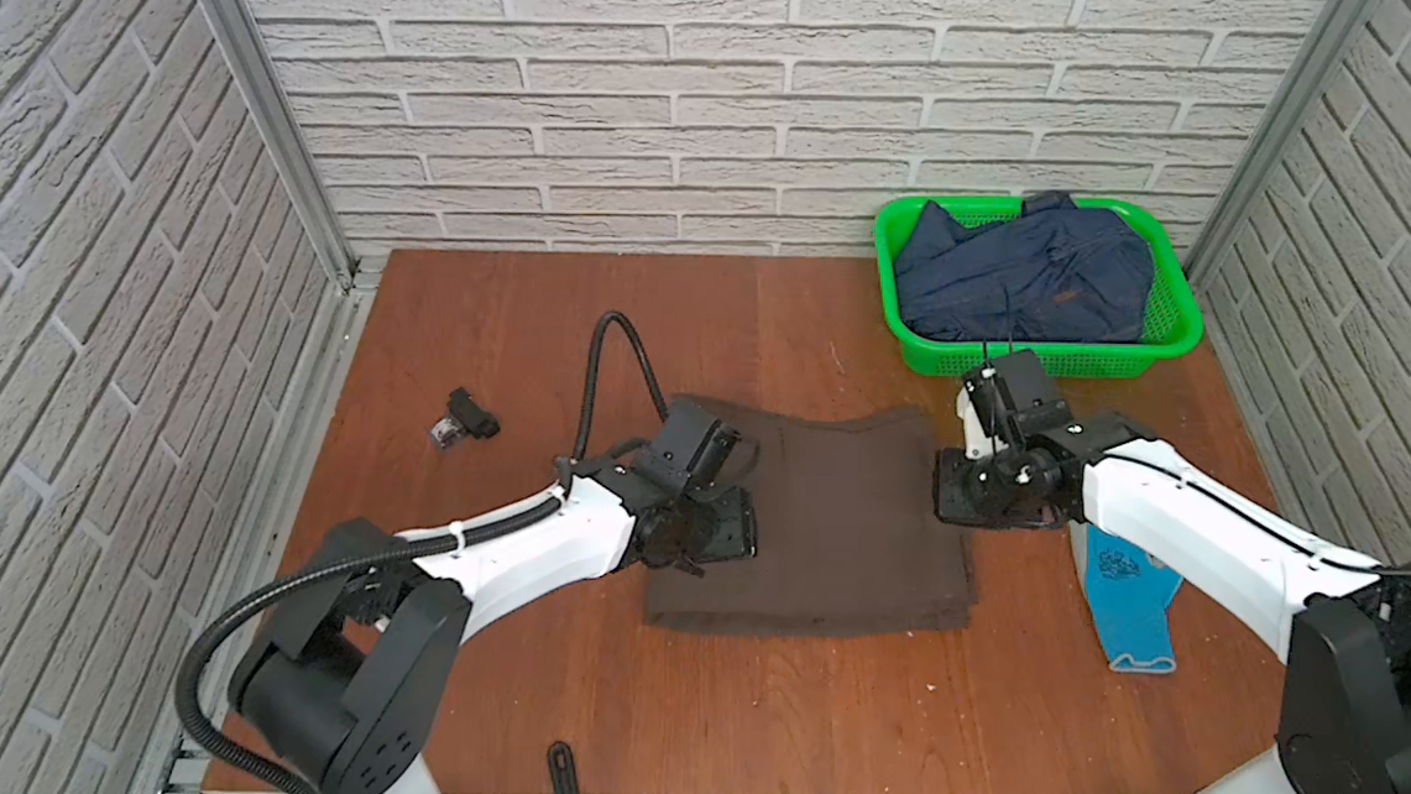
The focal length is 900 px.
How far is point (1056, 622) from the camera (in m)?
0.918
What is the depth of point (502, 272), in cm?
123.9
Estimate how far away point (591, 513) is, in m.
0.615
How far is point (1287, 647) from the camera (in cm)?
49.9
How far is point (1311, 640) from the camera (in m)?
0.461
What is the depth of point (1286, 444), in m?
1.087
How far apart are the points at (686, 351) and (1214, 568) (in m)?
0.700
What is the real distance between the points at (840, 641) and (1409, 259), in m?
0.687
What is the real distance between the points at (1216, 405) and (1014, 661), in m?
0.458
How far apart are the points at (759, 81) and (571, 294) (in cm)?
38.4
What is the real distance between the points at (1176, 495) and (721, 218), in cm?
76.4
